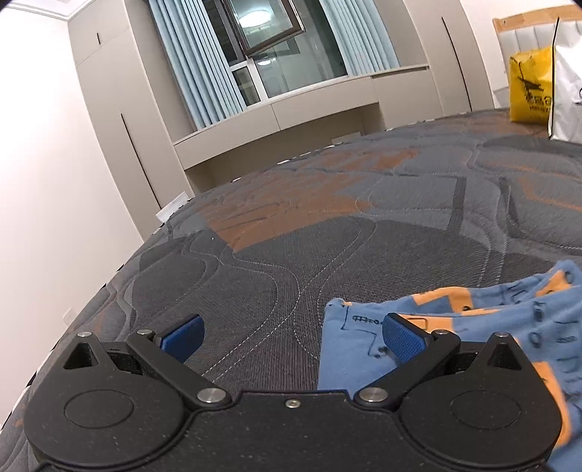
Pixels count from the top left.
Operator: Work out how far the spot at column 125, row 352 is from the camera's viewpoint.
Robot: 8.2 cm
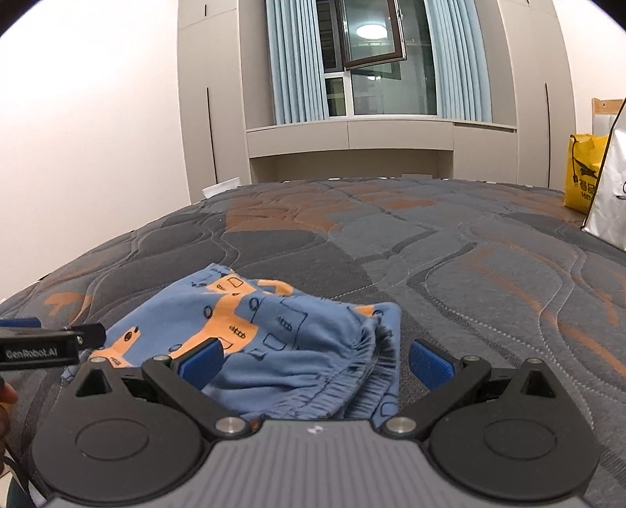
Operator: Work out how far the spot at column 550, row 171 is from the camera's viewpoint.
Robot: 141.0 cm
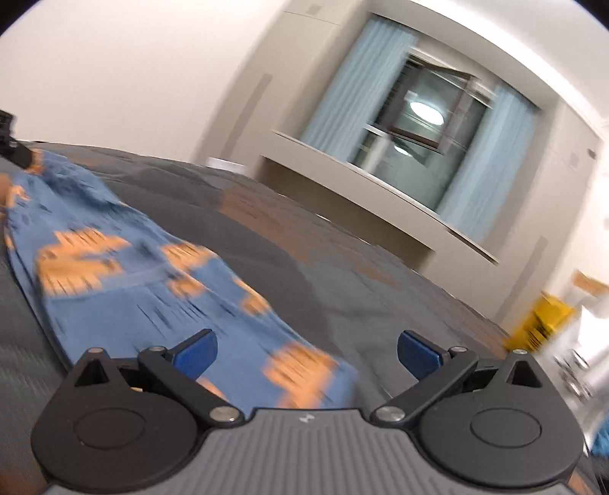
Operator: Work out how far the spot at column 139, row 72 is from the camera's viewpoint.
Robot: 110.8 cm
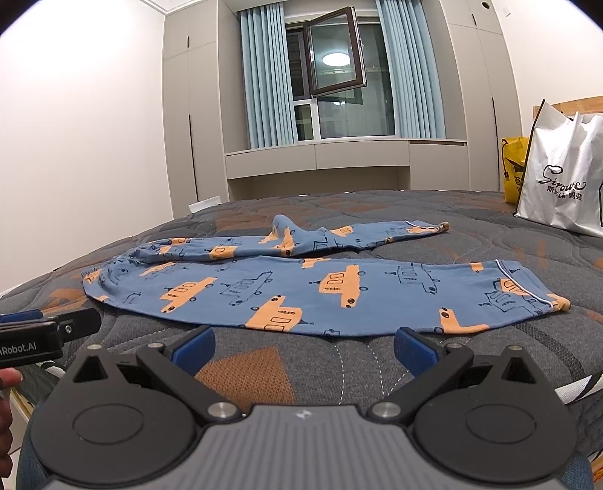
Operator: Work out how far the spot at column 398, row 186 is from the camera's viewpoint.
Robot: 219.3 cm
